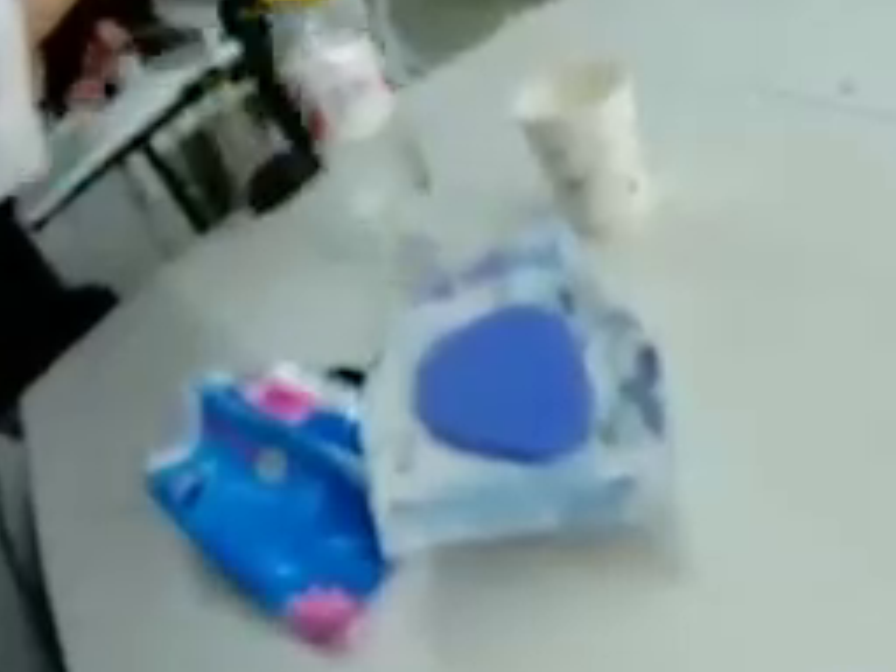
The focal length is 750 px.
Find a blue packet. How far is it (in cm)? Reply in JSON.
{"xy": [274, 495], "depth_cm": 30.2}
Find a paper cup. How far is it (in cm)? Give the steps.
Pixel: (586, 141)
Endpoints: (545, 167), (638, 136)
Span in the image = √((638 - 545)² + (167 - 136)²) = 98 px
Physical span ≈ 5.3 cm
Distance from the camera = focal length · physical span / span in the image = 750 · 5.3 / 98 = 40.6 cm
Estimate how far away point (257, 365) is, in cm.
46.1
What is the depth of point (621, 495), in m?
0.254
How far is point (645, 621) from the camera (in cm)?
24.1
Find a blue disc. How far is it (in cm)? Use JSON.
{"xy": [512, 393], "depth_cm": 31.7}
